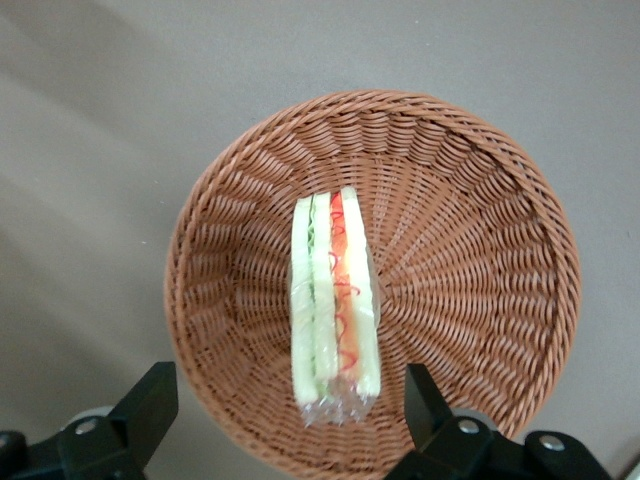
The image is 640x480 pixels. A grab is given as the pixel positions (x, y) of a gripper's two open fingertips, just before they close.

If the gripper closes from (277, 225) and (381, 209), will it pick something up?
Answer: No

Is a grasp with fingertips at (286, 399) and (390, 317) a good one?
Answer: No

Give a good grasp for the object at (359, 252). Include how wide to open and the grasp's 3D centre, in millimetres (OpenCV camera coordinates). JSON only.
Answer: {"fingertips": [[274, 328], [398, 318]], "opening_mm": 76, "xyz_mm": [8, 48, 236]}

